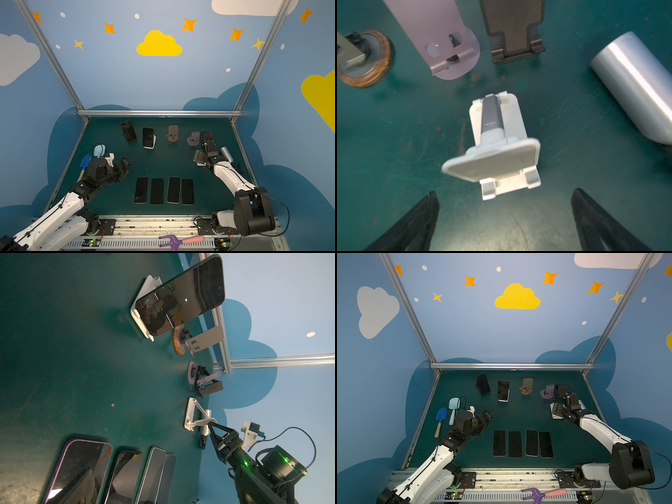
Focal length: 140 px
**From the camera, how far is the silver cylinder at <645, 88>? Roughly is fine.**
about 6 in

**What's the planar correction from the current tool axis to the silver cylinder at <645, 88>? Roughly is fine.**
right: 6 in, up: 2 in

